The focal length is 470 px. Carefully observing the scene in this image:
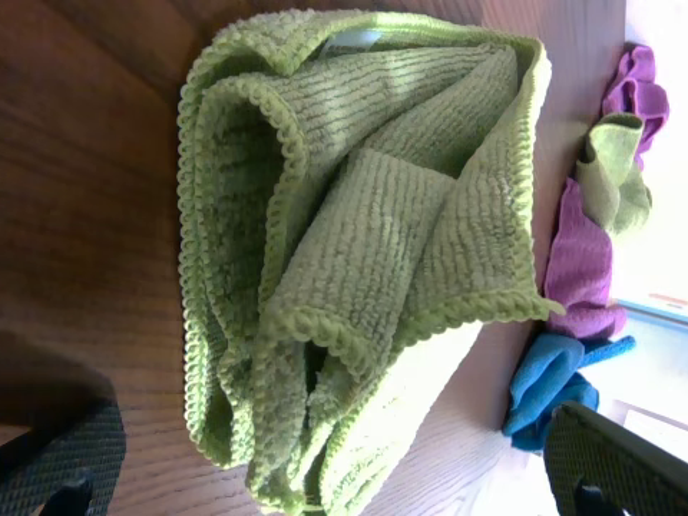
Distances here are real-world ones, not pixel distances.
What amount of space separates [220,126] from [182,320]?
0.046 metres

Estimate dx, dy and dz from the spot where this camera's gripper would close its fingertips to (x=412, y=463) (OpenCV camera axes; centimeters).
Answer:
(4.5, 9.2, 18.9)

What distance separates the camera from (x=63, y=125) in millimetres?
76

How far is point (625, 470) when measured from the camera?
0.234 feet

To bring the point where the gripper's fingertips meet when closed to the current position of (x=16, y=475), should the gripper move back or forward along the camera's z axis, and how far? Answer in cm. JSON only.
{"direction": "back", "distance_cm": 3.1}

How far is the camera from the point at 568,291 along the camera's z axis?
489 millimetres

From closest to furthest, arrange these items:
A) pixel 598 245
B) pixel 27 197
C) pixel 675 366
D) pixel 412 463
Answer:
pixel 27 197, pixel 412 463, pixel 598 245, pixel 675 366

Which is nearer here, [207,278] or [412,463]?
[207,278]

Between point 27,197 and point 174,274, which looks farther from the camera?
point 174,274

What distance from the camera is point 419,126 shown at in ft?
0.364

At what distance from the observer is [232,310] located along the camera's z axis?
10.3 cm

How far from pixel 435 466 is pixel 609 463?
28.4 centimetres

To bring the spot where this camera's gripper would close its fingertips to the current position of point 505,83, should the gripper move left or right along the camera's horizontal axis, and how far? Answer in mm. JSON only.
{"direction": "right", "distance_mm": 51}

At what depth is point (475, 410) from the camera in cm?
39.4

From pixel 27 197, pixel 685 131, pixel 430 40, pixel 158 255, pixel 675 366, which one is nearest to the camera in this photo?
pixel 27 197

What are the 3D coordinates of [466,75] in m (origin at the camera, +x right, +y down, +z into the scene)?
(0.034, -0.051, 0.132)

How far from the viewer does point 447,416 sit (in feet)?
1.060

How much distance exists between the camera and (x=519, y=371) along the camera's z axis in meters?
0.487

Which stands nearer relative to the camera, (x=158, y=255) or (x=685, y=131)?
(x=158, y=255)

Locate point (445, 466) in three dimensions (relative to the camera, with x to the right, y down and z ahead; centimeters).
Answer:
(7.7, 16.0, 35.8)

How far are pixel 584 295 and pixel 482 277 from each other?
1.614ft

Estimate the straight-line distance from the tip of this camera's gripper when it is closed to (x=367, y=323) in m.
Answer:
0.034

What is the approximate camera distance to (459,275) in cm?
8.1

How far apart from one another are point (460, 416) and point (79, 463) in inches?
12.53

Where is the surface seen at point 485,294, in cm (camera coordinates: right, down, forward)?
(2.3, 0.6, 7.7)

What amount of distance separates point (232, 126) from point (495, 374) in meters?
0.390

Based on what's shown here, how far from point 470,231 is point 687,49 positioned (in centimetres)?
64.0
